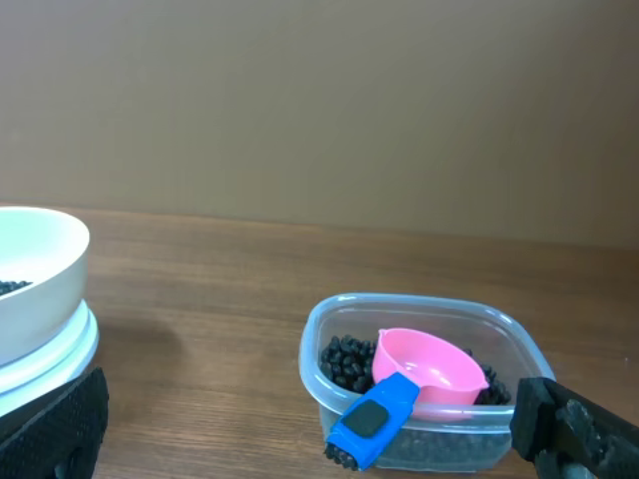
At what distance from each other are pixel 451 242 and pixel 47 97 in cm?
58.7

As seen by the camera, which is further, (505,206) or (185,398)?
(505,206)

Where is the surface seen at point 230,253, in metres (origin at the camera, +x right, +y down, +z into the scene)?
(-0.110, 0.017, 0.539)

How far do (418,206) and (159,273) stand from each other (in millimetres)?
361

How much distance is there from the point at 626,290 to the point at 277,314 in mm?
424

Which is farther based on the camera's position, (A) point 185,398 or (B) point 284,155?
(B) point 284,155

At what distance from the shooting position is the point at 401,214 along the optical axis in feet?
2.057

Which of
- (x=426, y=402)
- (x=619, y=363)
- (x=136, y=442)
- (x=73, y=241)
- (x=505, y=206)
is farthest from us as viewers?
(x=505, y=206)

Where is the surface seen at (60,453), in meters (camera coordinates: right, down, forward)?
(-0.048, 0.040, 0.079)

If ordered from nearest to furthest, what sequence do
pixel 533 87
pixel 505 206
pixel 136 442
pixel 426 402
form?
pixel 426 402
pixel 136 442
pixel 533 87
pixel 505 206

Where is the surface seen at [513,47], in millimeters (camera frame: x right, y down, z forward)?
(238, -237, 527)

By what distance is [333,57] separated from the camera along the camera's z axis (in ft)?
1.770

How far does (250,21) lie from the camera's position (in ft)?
1.721

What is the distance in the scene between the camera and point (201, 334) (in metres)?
0.395

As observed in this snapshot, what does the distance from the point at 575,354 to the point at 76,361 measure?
17.12 inches

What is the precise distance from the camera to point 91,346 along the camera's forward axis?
34.3cm

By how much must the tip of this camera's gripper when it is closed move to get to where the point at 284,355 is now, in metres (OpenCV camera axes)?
(-0.030, 0.067, 0.284)

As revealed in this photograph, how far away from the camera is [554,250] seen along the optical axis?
61.3cm

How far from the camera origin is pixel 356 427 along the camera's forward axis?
0.657 feet

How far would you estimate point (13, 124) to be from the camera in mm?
589

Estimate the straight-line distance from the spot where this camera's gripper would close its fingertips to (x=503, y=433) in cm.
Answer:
19.0

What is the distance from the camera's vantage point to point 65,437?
8.0cm

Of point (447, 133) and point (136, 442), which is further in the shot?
point (447, 133)

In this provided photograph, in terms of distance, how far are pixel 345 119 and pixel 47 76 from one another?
1.299ft

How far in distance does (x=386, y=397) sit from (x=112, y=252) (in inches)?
16.36

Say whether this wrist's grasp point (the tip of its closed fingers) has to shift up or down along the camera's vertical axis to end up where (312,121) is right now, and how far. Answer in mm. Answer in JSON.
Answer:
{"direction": "up", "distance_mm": 192}

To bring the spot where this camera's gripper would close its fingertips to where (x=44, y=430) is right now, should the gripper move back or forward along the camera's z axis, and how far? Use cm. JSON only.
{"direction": "back", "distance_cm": 2.1}
